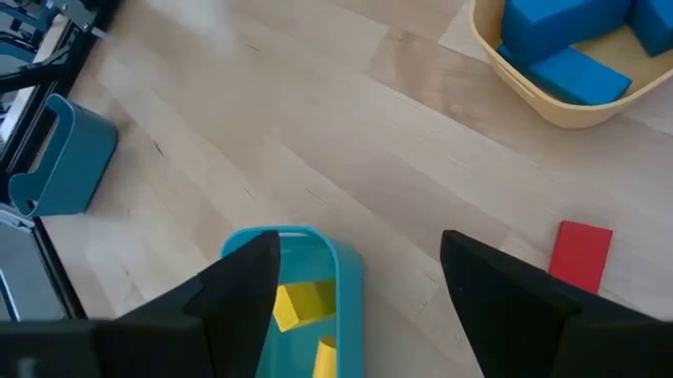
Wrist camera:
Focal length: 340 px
If the screen darkens row by row starting at the bottom, which of the blue brick at <545, 24> or the yellow brick at <305, 305> goes dark first? Return JSON. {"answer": "the yellow brick"}
From the camera's view, which side of the yellow brick at <305, 305> should you push, right or left, to slide it toward the block at <583, 239>? Return JSON. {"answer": "left"}
Rotate this picture by 180°. Which side is the block at <583, 239> on relative to the yellow brick at <305, 305>, left or right? Return JSON. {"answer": "left"}
